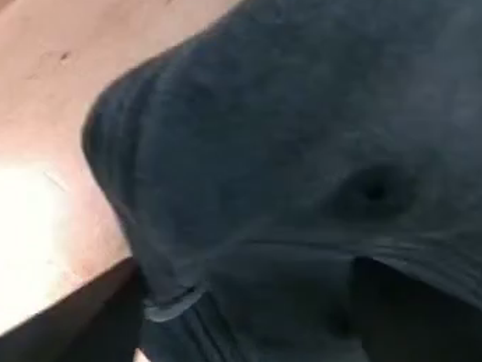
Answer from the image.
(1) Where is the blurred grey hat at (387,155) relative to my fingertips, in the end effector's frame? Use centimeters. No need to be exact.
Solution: right 4, then up 3, then forward 2
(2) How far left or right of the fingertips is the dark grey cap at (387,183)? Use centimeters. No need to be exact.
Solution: right 4
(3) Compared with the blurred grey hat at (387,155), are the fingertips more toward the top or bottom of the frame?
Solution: bottom
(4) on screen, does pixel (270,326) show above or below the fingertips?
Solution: below
